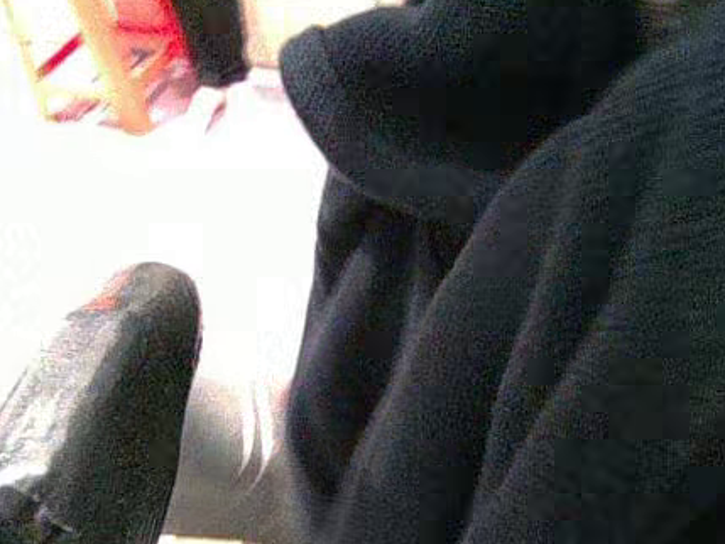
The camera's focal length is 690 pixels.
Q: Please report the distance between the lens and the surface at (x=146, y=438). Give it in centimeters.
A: Depth: 7.4 centimeters.
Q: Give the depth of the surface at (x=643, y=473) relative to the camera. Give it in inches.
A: The camera is 2.5 inches from the surface at (x=643, y=473).
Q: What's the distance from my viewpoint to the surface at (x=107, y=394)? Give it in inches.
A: It's about 2.7 inches away.
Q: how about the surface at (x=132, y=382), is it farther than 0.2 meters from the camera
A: no
